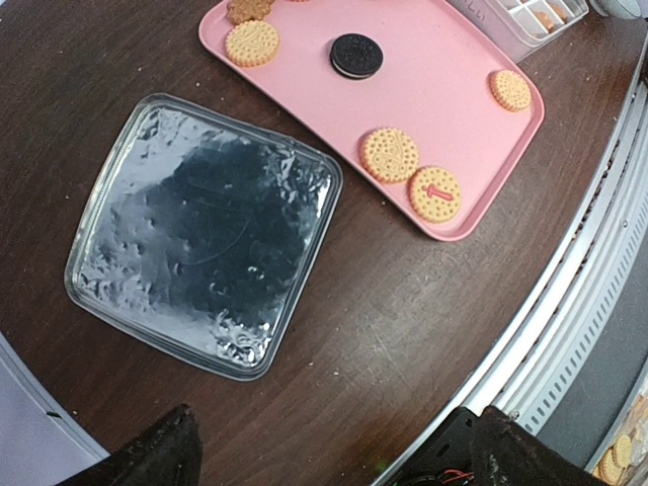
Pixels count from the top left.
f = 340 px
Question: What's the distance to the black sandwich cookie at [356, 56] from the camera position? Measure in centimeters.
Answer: 26.2 cm

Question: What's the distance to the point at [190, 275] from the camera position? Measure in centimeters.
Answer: 24.4 cm

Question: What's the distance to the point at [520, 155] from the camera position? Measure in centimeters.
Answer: 28.8 cm

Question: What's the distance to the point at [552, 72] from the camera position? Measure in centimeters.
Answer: 31.8 cm

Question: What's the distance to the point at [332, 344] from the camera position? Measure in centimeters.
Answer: 26.3 cm

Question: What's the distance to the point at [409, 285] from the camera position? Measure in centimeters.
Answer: 27.5 cm

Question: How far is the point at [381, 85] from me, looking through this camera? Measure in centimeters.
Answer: 27.4 cm

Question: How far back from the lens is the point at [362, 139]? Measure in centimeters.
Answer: 26.9 cm

